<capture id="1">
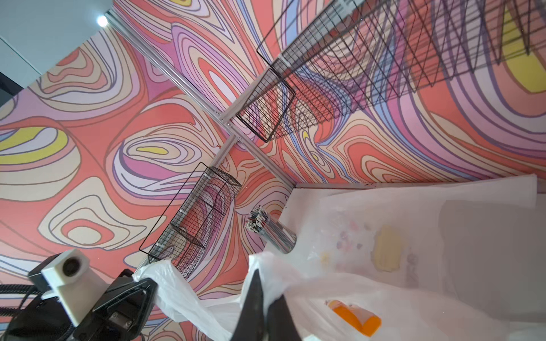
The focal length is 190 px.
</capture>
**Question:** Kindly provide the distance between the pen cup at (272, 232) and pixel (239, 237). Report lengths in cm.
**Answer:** approx 23.8 centimetres

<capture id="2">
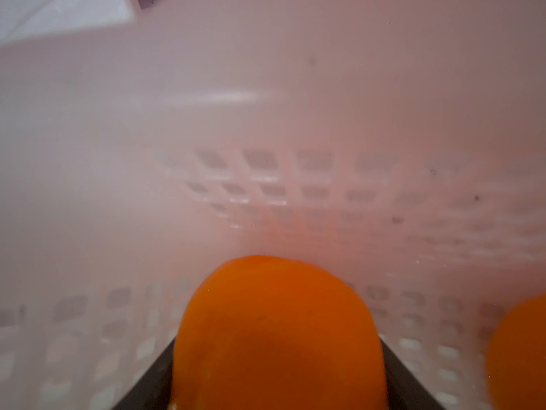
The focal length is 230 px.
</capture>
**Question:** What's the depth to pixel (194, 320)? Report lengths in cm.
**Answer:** Somewhere near 7.2 centimetres.

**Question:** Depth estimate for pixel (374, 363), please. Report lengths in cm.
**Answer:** It's roughly 6.9 centimetres from the lens.

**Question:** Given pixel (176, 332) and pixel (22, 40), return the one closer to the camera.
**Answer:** Pixel (176, 332) is closest.

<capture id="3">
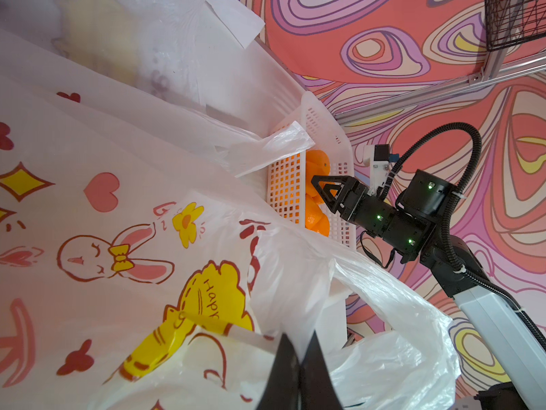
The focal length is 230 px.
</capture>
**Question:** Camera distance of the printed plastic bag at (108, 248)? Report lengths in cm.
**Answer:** 20.6 centimetres or so.

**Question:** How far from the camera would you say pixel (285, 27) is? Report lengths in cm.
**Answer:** It's 48.3 centimetres away.

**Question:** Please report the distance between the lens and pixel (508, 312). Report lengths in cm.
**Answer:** That's 29.2 centimetres.

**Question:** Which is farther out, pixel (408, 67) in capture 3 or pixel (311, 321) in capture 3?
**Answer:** Pixel (408, 67) in capture 3 is the more distant one.

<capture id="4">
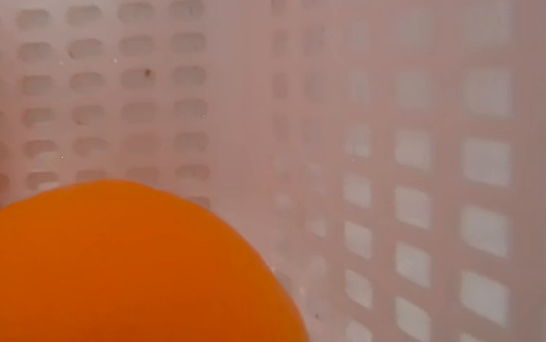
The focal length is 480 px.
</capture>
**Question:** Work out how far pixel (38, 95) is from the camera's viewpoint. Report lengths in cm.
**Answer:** Estimated at 13.3 centimetres.

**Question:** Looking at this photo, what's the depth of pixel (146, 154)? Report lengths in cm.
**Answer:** Around 14.6 centimetres.

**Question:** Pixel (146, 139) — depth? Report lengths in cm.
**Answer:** 14.5 centimetres.

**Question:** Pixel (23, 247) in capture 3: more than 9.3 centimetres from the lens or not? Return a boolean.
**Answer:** true

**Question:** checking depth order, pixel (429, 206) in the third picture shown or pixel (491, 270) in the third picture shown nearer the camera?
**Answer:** Pixel (429, 206) in the third picture shown is nearer.

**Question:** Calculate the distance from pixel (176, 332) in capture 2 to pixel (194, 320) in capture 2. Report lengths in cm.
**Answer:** 4.2 centimetres

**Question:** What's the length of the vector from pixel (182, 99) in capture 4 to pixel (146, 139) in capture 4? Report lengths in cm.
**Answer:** Best guess: 1.6 centimetres.

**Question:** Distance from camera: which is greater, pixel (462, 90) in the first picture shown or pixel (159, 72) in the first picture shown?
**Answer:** Pixel (159, 72) in the first picture shown is farther.

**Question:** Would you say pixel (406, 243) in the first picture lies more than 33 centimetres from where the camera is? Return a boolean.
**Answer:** true

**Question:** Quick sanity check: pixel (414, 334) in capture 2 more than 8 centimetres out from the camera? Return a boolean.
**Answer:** true

